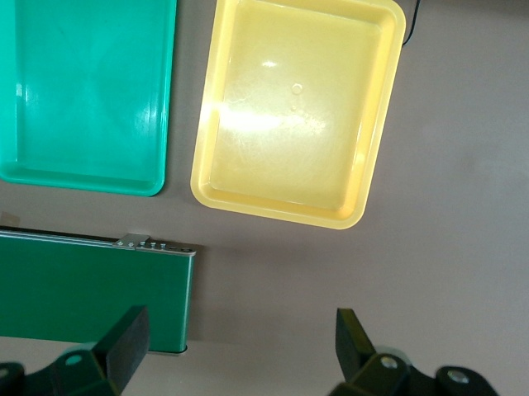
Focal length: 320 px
Prompt: Homework: in the wrist camera image, how far above or below the gripper axis is the yellow tray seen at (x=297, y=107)? (in cm)
Response: up: 16.1

Prompt: What's the sideways correction so the jaws line up with the dark-green conveyor belt? (in cm)
Response: left: 23.6

Prompt: How far ahead along the tool axis is the yellow tray from the TCP? (in cm) Number only.
Response: 34.0

Prompt: By how much should the gripper move forward to bring its tips level with the dark-green conveyor belt? (in cm) Number only.
Response: 27.8

Prompt: Does the yellow tray lie on the left-hand or right-hand side of the gripper?
Response: right

